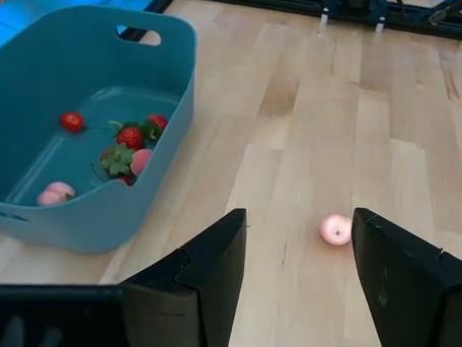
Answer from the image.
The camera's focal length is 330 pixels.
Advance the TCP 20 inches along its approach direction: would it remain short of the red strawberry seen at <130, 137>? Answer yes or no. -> No
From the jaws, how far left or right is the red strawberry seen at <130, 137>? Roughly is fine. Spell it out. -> Left by seven inches
